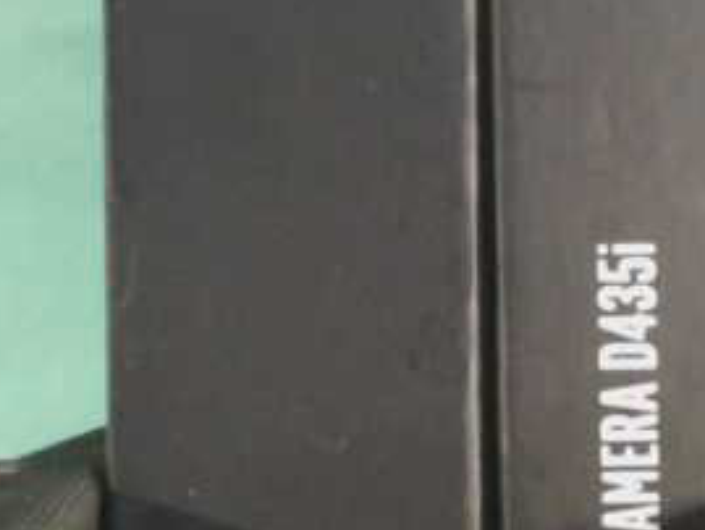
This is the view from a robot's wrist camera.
How far away does the black rectangular cardboard box at (431,266) sit from the point where this was shot?
A. 187 mm
B. 124 mm
-> B
What distance separates the point at (336,203) from the camera?
A. 124 mm
B. 420 mm
C. 68 mm
D. 229 mm
-> A
Does the gap between the lens and the point at (604,250) exceed 80 mm?
A. No
B. Yes
-> B
Looking at this photo, what's the depth of the point at (171,368)?
A. 259 mm
B. 1049 mm
C. 521 mm
D. 129 mm
-> D
depth from camera for the point at (433,303)
A. 231 mm
B. 124 mm
C. 429 mm
-> B
